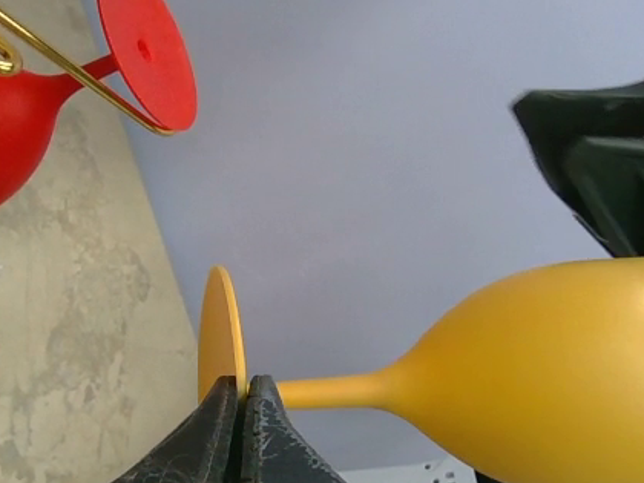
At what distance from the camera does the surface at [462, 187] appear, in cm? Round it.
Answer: Roughly 80 centimeters from the viewpoint.
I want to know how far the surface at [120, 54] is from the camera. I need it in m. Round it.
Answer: Looks like 0.23 meters.
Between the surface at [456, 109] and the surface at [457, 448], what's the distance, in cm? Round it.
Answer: ~70 centimeters
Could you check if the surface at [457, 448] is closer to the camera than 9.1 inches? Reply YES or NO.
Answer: YES
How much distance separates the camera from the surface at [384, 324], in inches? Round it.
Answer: Looks like 33 inches.
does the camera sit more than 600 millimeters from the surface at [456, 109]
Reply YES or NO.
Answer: YES
